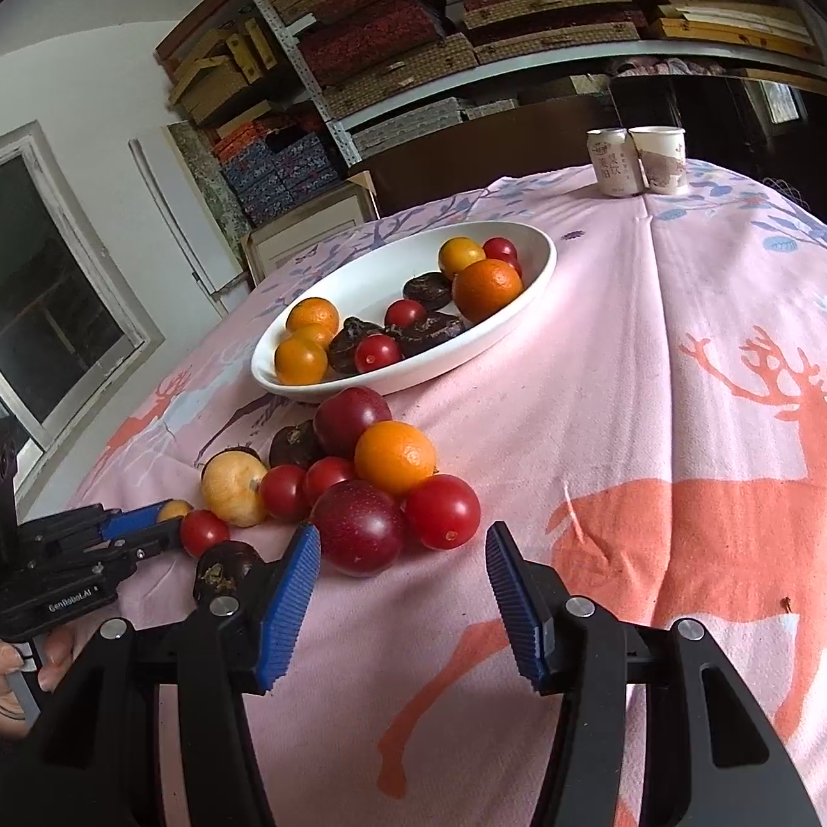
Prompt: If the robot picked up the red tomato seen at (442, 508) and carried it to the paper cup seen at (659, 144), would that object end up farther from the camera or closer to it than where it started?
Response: farther

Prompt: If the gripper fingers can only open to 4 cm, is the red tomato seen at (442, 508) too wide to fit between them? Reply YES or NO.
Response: NO

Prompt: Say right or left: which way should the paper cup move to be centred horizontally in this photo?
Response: left

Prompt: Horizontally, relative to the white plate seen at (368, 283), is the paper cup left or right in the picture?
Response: right

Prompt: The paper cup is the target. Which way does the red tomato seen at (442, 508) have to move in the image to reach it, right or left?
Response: right

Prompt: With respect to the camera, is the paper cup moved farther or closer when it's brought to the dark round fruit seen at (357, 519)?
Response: closer

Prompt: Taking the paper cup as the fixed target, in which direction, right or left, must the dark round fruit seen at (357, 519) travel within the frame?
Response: right

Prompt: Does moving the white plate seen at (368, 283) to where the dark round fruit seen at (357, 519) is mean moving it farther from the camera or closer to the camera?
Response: closer

